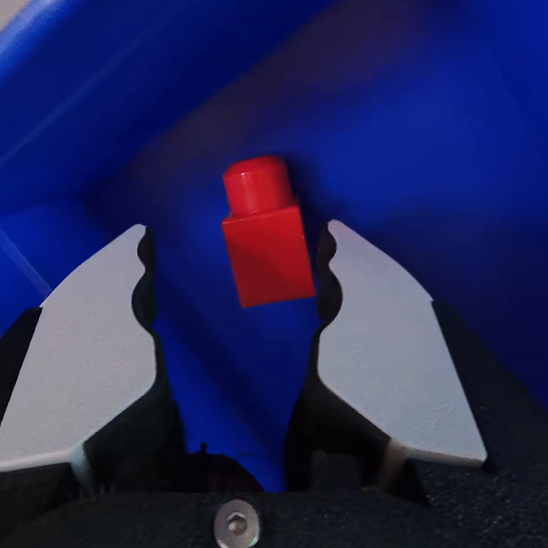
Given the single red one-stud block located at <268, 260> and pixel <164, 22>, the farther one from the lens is the single red one-stud block located at <268, 260>.
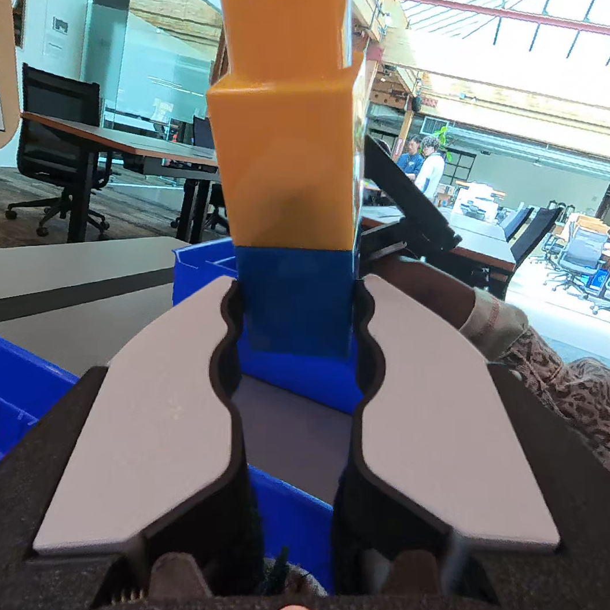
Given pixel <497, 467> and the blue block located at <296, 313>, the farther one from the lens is the blue block located at <296, 313>.
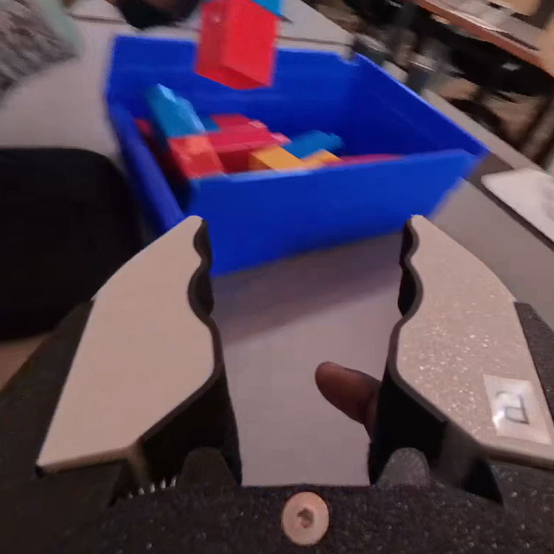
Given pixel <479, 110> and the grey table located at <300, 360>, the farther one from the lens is pixel <479, 110>.
